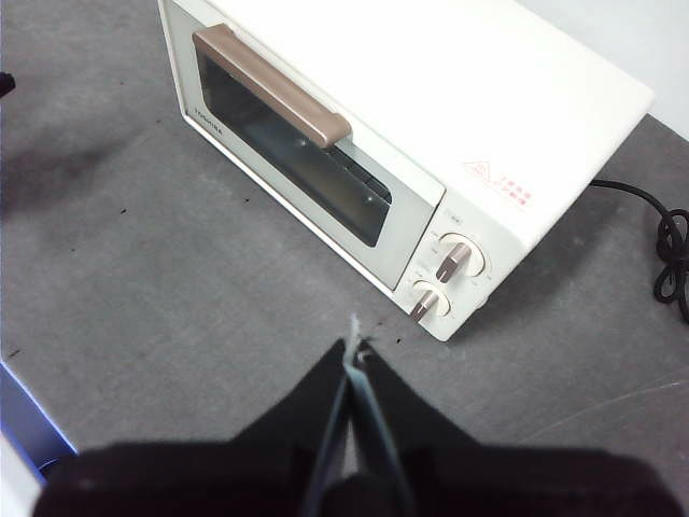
### Need the closer of point x=298, y=36 and point x=179, y=57 to the camera.
point x=298, y=36

### Please determine how far apart point x=500, y=218 and the oven located at x=431, y=97 are. [millimetres]
101

### I want to know how far point x=298, y=36 is from point x=179, y=57. [millimetres]
157

### Checking: how far is point x=43, y=89 from my camera right now in millimetres?
542

